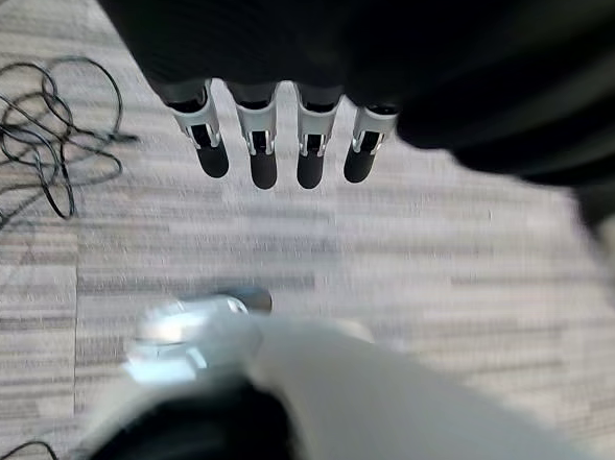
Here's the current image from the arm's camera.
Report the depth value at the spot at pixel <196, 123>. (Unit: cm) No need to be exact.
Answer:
15 centimeters
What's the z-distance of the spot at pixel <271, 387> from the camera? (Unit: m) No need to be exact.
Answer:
0.27 meters
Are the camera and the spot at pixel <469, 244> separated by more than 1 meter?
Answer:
No
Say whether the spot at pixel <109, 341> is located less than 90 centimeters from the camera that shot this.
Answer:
Yes
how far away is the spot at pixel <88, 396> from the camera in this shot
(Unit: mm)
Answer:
501 millimeters
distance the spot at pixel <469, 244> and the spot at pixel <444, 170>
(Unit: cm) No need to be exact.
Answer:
16 centimeters
